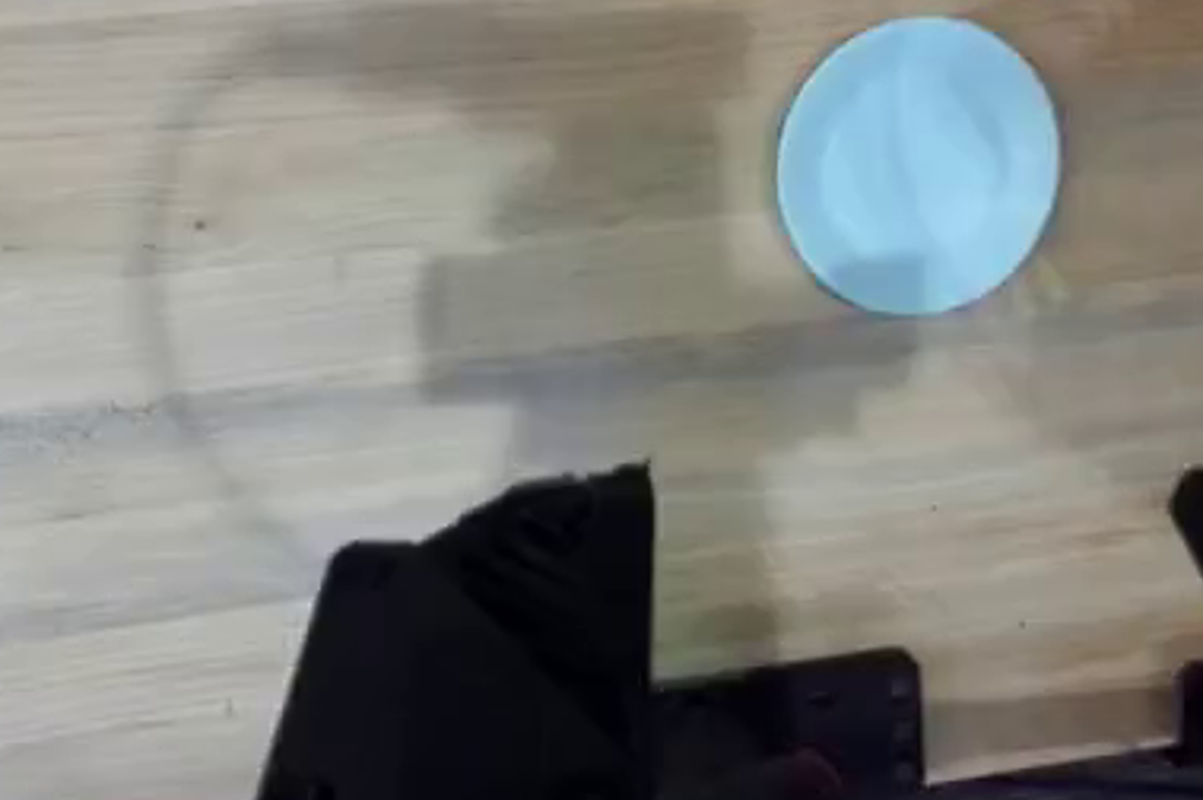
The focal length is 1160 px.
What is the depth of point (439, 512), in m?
0.47
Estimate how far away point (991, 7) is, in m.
0.45
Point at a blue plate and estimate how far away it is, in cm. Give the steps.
Position in the image: (922, 125)
Edges: (918, 20), (918, 312)
Span in pixels = 312 - 20 = 292 px
Actual span ~ 11.3 cm
Depth = focal length * actual span / span in pixels = 1160 * 11.3 / 292 = 44.9 cm
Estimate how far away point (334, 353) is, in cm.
45.1
